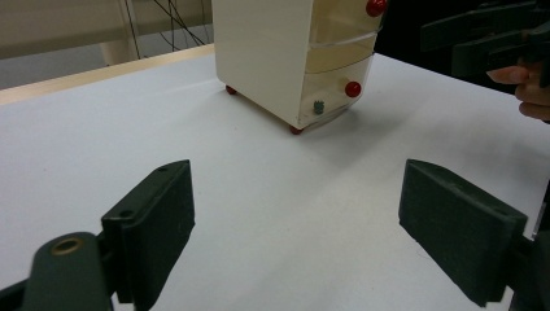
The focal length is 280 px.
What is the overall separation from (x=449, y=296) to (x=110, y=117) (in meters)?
0.375

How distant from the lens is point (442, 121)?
1.246ft

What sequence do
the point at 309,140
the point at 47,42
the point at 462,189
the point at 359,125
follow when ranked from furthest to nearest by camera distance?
1. the point at 47,42
2. the point at 359,125
3. the point at 309,140
4. the point at 462,189

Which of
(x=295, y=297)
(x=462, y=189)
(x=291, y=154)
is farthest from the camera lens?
(x=291, y=154)

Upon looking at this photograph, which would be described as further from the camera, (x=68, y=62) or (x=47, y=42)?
(x=68, y=62)

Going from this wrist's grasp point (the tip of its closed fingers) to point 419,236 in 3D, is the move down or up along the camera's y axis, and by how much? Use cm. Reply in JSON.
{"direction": "down", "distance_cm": 1.9}

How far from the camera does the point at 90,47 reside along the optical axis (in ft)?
5.117

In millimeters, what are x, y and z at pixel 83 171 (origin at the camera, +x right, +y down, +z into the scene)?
(-179, 15, 261)

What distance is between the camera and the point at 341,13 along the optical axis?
24.6cm

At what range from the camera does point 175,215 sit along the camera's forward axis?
0.083 metres

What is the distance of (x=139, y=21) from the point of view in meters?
1.577

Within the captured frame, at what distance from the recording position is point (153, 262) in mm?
69

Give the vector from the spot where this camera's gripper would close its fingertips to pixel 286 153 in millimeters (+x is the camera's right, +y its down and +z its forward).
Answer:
(2, -10, 190)

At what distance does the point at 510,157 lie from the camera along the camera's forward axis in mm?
325

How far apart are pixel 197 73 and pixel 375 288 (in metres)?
0.385

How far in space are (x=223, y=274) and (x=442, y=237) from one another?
15.3 cm

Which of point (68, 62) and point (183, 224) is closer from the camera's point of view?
point (183, 224)

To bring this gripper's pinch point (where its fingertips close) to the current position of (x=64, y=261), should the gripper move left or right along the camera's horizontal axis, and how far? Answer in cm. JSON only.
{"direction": "left", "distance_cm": 5.2}

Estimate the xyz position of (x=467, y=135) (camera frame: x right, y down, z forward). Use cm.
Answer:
(24.5, -2.6, 35.5)

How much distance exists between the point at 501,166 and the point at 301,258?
0.855 feet

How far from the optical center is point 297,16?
9.62 inches

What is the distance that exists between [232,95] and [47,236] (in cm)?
26.2

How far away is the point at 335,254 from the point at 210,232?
3.83 inches

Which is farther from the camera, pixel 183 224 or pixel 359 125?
pixel 359 125

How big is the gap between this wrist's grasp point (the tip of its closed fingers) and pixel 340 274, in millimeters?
122

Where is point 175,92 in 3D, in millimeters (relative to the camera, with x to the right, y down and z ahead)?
(-138, -88, 392)

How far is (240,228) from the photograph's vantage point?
225mm
